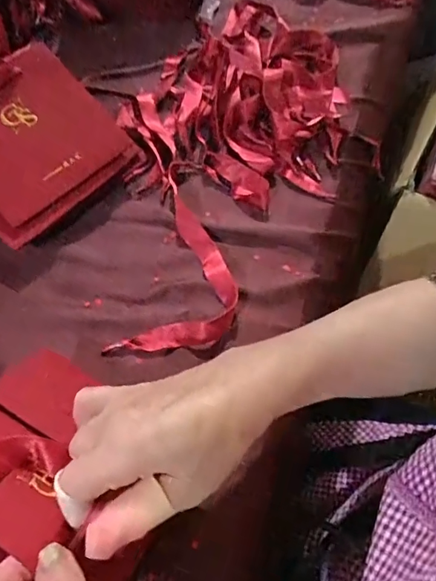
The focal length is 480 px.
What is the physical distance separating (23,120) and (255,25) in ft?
1.073

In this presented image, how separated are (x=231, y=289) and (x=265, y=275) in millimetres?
33

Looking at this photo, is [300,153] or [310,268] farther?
[300,153]

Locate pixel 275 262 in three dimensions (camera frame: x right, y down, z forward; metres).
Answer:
(0.051, -0.025, 0.427)

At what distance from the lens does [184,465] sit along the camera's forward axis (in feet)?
0.813

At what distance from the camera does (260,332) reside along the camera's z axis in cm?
40.1

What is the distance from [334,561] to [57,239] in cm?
37.2

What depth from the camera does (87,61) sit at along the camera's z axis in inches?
26.13

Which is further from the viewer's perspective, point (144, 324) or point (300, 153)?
point (300, 153)

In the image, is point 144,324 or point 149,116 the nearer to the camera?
point 144,324

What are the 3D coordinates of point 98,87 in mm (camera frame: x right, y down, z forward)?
(-146, -246, 570)

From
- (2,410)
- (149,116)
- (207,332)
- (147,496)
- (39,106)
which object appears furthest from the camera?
(149,116)

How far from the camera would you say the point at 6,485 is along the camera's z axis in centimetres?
26.1

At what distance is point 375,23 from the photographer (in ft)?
1.914

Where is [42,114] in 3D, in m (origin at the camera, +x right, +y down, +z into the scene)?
(-0.170, -0.170, 0.453)

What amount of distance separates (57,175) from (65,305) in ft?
0.415

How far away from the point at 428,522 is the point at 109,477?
0.178 m

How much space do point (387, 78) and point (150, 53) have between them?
327mm

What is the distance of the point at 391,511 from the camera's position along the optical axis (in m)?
0.301

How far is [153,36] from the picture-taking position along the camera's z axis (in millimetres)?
639

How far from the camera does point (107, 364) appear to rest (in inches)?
15.14

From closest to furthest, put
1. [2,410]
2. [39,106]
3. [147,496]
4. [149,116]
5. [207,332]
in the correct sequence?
[147,496] < [2,410] < [207,332] < [39,106] < [149,116]

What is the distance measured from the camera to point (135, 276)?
0.429 meters
